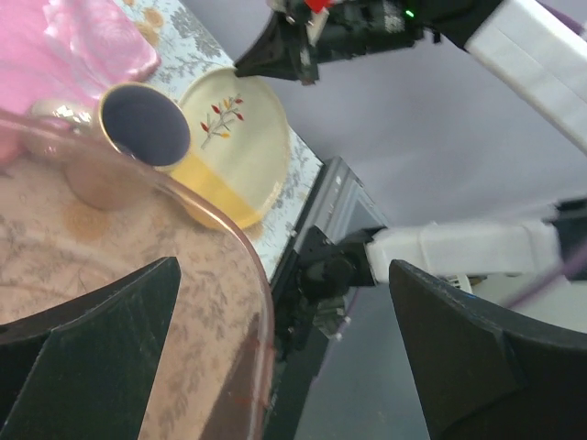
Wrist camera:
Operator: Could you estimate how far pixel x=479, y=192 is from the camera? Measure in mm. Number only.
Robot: 685
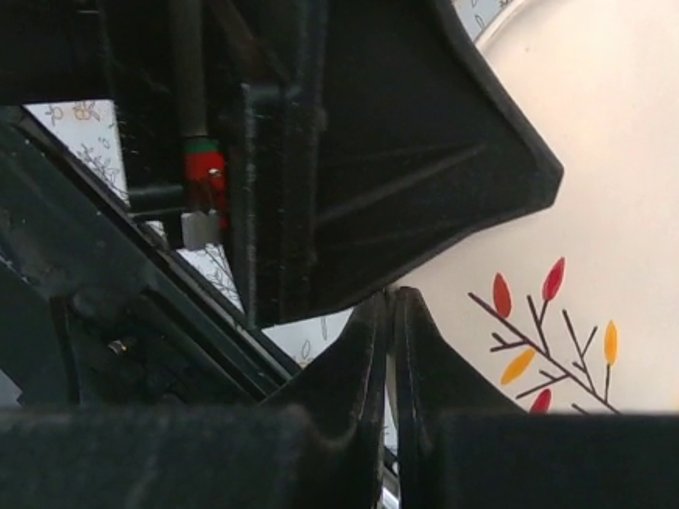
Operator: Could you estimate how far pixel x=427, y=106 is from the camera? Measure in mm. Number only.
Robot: 112
